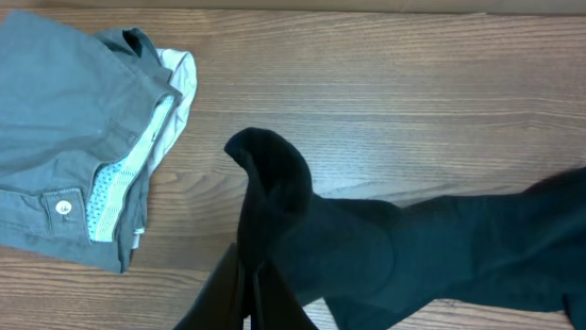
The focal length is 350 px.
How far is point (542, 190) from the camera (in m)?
0.45
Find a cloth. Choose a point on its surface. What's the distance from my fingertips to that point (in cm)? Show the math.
Where the fingertips would meet: at (246, 261), depth: about 9.5 cm
Cloth: at (44, 116), depth: about 40.2 cm
Ahead = object depth - fingertip depth = 40.2 - 9.5 = 30.7 cm
Right of the fingertips: about -24.1 cm
Down from the fingertips: about -6.0 cm
Total distance = sqrt(ahead^2 + right^2 + down^2) = sqrt(30.7^2 + (-24.1)^2 + (-6.0)^2) = 39.5 cm
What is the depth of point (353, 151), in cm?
47.2
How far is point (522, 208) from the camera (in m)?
0.42
